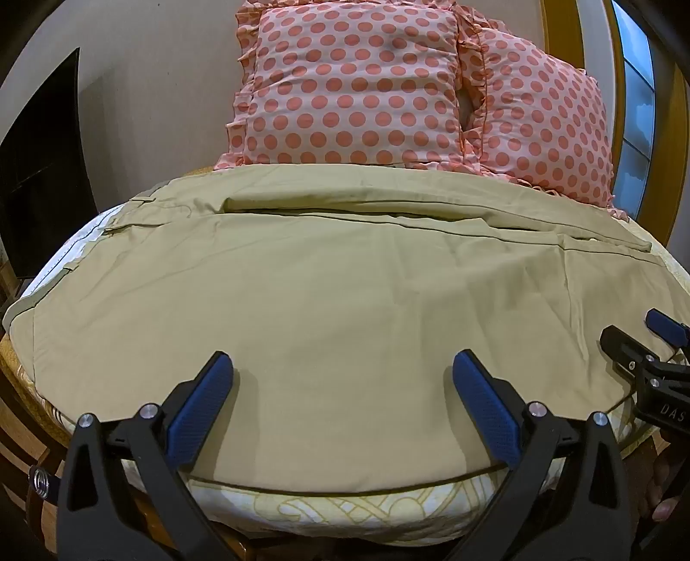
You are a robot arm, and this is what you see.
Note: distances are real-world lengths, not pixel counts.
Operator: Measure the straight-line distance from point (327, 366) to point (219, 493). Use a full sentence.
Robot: Measured point to point, point (327, 366) and point (219, 493) are 7.4 cm apart.
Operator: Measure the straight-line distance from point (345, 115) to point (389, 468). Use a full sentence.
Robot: Measured point to point, point (345, 115) and point (389, 468) are 47.5 cm apart.
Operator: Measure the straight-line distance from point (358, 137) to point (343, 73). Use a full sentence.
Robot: Measured point to point, point (358, 137) and point (343, 73) are 13.3 cm apart.
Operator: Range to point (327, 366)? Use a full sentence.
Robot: The picture puts point (327, 366) at a depth of 11.7 cm.
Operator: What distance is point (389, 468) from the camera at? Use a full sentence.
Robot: Seen from the camera, point (389, 468) lies at a depth of 7.8 cm.
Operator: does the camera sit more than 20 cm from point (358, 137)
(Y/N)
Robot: Y
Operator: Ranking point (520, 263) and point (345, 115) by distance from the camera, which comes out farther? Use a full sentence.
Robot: Of point (520, 263) and point (345, 115), the more remote from the camera is point (345, 115).
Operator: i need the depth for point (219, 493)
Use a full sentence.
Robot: From the lens, point (219, 493) is about 6.5 cm away.
